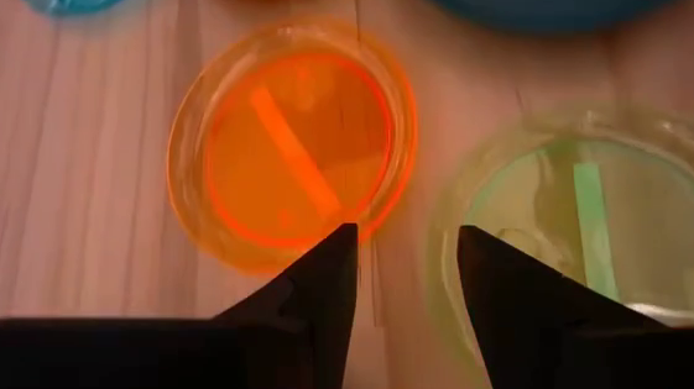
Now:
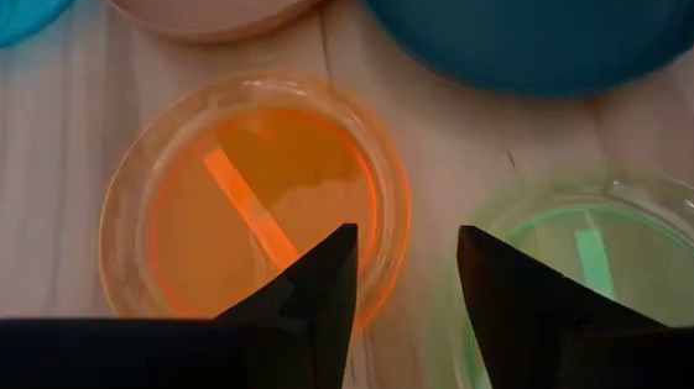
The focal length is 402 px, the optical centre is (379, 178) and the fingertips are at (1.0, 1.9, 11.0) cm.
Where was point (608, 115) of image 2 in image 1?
[624, 51]
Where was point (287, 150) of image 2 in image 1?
[318, 89]
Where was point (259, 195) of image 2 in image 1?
[294, 129]
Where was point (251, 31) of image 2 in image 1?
out of view
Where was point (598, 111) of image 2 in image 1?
[613, 44]
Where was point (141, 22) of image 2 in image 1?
out of view
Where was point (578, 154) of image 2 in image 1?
[588, 89]
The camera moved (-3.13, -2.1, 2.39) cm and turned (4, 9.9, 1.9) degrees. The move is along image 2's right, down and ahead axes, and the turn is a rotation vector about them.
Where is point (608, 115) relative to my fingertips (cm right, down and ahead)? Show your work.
Same point in image 1: (624, 51)
Lens distortion: small
Without the rotation = (624, 51) rotated by (-4, -9.9, -1.9) degrees = (530, 84)
Parallax in x = 530 − 608 = -78 px
Pixels from centre = 530 − 379 = 151 px
Depth = (focal length × move right − pixels from centre × move ahead) ÷ parallax = (402 × (-3.13) − 151 × 2.39) ÷ (-78) = (-1258.26 − 360.89) ÷ (-78) = -1619.15 ÷ (-78) = 20.8 cm
Right of the camera ≈ 12.0 cm
Down from the camera ≈ -3.3 cm
Offset = (right, down, depth) − fingertips = (12.0, -3.3, 20.8) − (1.0, 1.9, 11.0) = (11.0, -5.2, 9.8) cm
If I closed now, would that point be between the fingertips? no
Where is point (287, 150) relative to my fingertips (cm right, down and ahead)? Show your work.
Same point in image 1: (318, 89)
Lens distortion: small
Without the rotation = (318, 89) rotated by (-4, -9.9, -1.9) degrees = (243, 118)
Parallax in x = 243 − 287 = -44 px
Pixels from centre = 243 − 379 = -136 px
Depth = (focal length × move right − pixels from centre × move ahead) ÷ parallax = (402 × (-3.13) − (-136) × 2.39) ÷ (-44) = (-1258.26 − (-325.04)) ÷ (-44) = -933.22 ÷ (-44) = 21.2 cm
Right of the camera = (x − centre x) × depth ÷ focal length = (287 − 379) × 21.2 ÷ 402 = -4.9 cm
Down from the camera = (y − centre y) × depth ÷ focal length = (150 − 178) × 21.2 ÷ 402 = -1.5 cm
Offset = (right, down, depth) − fingertips = (-4.9, -1.5, 21.2) − (1.0, 1.9, 11.0) = (-5.9, -3.4, 10.2) cm
If I closed now, would that point be between the fingertips? no
